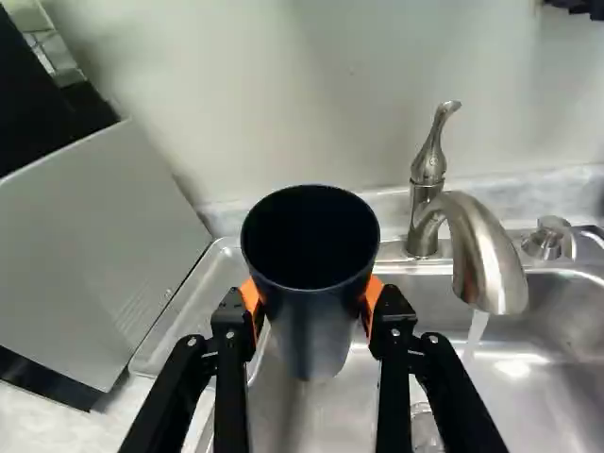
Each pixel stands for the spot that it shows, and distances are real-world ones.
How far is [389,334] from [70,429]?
52.4 centimetres

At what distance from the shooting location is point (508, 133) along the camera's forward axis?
0.373 metres

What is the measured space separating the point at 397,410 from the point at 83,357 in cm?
42.4

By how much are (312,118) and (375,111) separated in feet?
0.358

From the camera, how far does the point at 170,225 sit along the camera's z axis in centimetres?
45.5

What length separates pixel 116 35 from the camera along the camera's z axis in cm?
36.9

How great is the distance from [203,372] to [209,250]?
18.87 inches

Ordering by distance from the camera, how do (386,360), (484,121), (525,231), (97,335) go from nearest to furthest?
(386,360) → (97,335) → (484,121) → (525,231)

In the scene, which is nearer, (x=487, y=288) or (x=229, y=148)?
(x=487, y=288)

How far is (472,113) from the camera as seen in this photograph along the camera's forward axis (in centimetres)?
36.4

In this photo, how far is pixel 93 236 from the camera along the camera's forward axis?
0.326 meters

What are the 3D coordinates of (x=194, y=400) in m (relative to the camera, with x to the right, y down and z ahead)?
(-0.058, 0.083, 0.113)

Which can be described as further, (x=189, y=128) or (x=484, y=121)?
(x=189, y=128)

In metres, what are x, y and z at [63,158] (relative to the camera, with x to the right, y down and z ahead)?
(-0.334, -0.105, 0.296)

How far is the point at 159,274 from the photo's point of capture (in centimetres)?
42.7

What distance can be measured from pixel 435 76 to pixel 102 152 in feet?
1.725

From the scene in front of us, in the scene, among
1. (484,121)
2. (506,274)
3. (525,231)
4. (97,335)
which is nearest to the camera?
(506,274)

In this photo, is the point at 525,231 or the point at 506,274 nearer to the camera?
the point at 506,274

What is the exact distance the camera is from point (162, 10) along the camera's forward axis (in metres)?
0.339

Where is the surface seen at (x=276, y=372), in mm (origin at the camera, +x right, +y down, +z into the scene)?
(-57, 235, 387)

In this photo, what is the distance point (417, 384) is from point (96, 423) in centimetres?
55.8

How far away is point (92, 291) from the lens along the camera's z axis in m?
0.320

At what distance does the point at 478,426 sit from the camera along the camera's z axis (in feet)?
0.265
